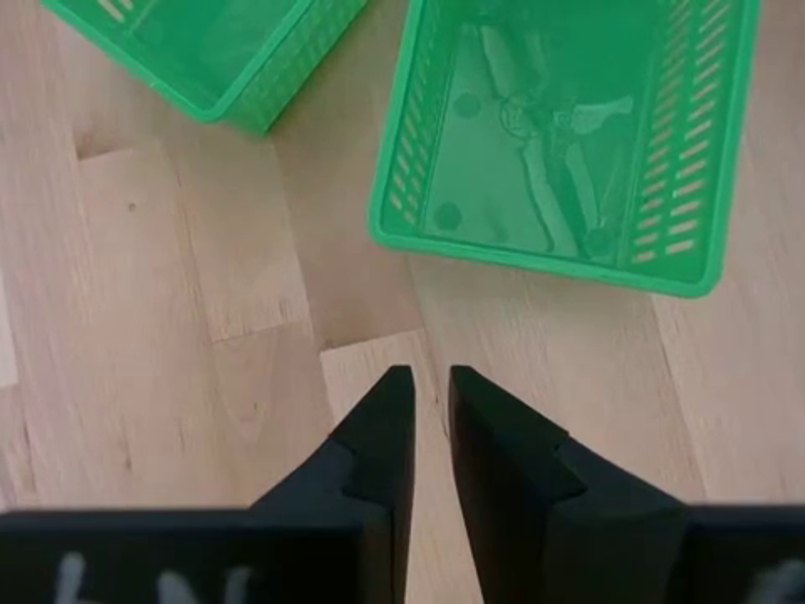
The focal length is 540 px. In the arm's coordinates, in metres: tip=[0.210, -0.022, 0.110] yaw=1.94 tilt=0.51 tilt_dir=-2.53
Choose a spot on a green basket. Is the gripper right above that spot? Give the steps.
Green basket: pixel (566, 136)
Where the gripper would land: (452, 383)
Gap right in the picture ≈ 0.050 m
Gap up in the picture ≈ 0.105 m
Picture right, in the arm's axes = (cos(yaw), sin(yaw)) = (cos(1.94), sin(1.94)) = (-0.361, 0.933)
Picture up, in the arm's axes = (-sin(yaw), cos(yaw)) = (-0.933, -0.361)
Move = gap right · picture right + gap up · picture up = 0.050 · (-0.361, 0.933) + 0.105 · (-0.933, -0.361) = (-0.116, 0.009) m
New position = tip + move = (0.210, -0.022) + (-0.116, 0.009) = (0.094, -0.013) m
Distance to move = √((-0.116)² + 0.009²) = 0.116 m
Lined up (within 0.02 m)? 0.116 ≥ 0.02, so no
